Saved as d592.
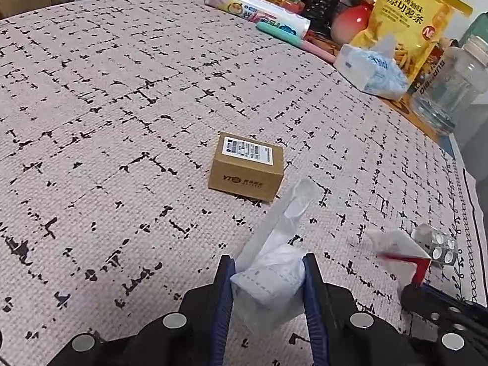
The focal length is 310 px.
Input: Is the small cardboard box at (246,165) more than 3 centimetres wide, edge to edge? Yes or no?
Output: Yes
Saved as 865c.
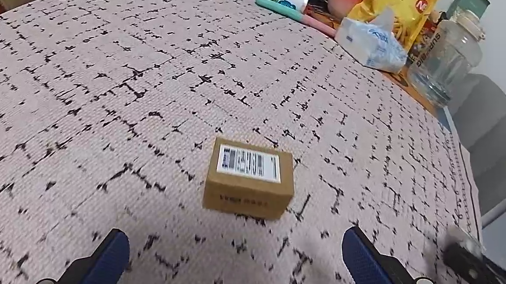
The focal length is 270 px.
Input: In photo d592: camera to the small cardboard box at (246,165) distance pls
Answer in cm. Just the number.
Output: 19.2
